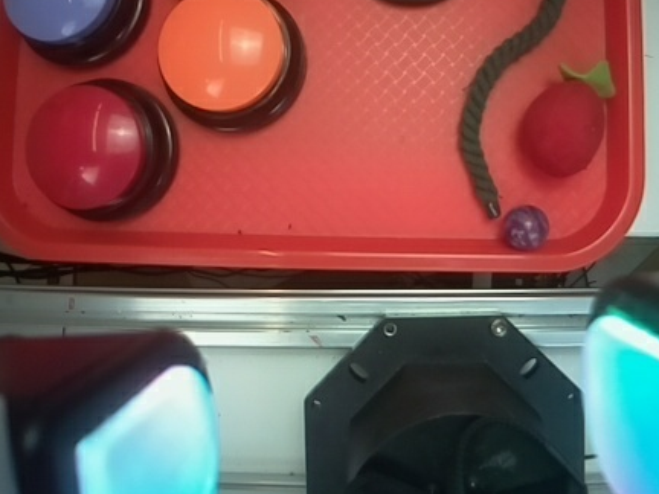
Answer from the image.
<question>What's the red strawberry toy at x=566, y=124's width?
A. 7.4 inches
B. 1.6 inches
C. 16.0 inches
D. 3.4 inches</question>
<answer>B.</answer>
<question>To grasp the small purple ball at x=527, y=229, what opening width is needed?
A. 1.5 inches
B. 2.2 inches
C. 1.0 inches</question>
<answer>C.</answer>
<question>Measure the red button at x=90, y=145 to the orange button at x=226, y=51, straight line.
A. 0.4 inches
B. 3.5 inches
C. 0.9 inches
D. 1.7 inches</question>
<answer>B.</answer>
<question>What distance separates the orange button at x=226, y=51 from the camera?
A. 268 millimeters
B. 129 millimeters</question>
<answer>A.</answer>
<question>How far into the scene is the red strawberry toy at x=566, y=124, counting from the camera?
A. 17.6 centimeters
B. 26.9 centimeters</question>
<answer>B.</answer>
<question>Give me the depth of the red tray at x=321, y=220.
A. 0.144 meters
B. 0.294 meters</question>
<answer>B.</answer>
